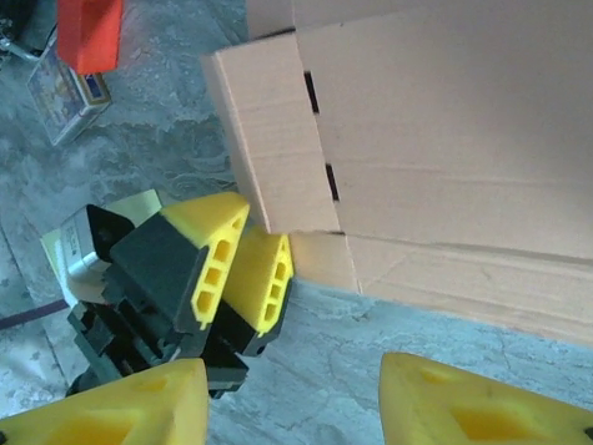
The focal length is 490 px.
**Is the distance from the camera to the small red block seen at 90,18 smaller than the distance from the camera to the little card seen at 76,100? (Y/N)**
Y

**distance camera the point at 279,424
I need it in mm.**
Looks like 367 mm.

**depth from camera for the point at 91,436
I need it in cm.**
It's roughly 7.4 cm from the lens.

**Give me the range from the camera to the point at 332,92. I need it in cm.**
The point at 332,92 sits about 21.3 cm away.

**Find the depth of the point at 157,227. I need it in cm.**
Looks like 23.2 cm.

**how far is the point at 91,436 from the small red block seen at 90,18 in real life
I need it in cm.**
Around 29.3 cm, point to point.

